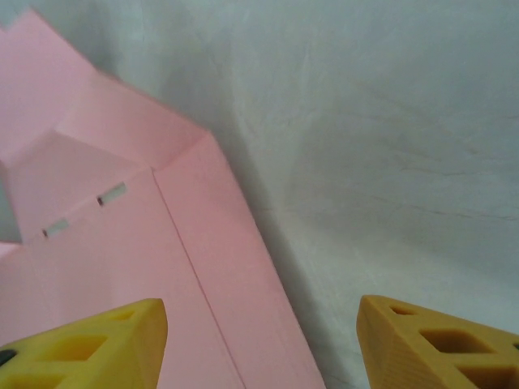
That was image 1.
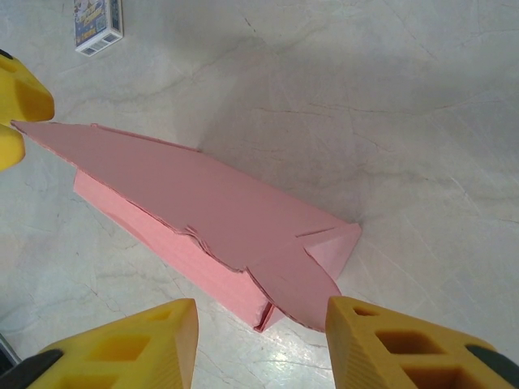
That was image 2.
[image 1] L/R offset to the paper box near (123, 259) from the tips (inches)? left 2.7 in
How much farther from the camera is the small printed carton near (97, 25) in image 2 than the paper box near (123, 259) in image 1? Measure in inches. 6.8 in
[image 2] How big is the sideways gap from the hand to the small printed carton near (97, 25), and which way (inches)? left 6.7 in
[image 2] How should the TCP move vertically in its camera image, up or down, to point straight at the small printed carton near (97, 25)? up
